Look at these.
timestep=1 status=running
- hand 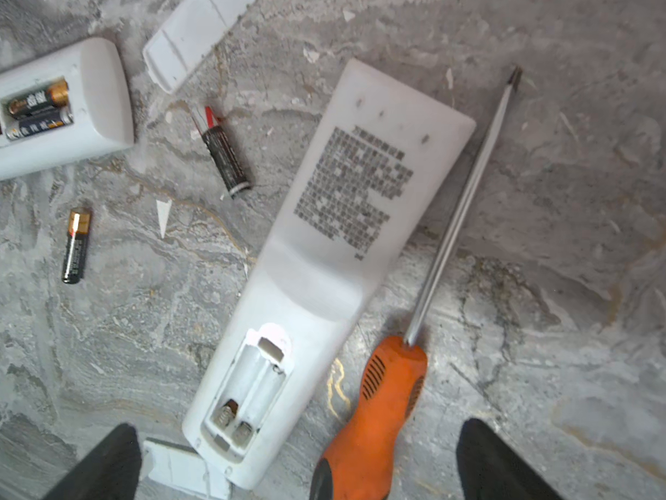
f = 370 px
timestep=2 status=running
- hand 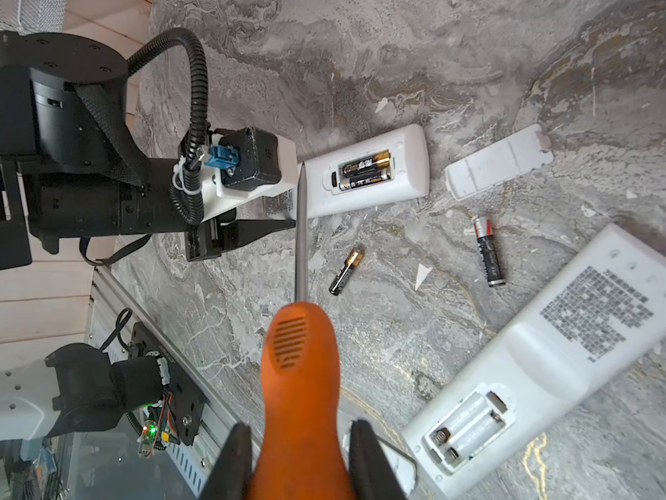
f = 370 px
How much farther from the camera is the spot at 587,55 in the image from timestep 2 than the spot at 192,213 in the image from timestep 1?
44 mm.
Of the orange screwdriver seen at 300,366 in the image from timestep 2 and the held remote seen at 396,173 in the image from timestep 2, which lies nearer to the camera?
The orange screwdriver.
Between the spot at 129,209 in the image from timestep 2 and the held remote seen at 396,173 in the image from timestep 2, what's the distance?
194 mm.
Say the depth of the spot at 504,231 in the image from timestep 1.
140 mm.
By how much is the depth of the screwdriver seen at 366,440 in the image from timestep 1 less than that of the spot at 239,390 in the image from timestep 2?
259 mm.
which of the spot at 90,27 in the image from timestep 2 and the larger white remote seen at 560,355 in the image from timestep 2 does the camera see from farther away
The spot at 90,27 in the image from timestep 2.
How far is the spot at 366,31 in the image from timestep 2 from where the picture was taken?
309 mm.
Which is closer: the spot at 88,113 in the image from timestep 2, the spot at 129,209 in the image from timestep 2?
The spot at 88,113 in the image from timestep 2.
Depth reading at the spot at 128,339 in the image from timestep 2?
584 mm.
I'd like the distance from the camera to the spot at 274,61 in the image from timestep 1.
151 mm.
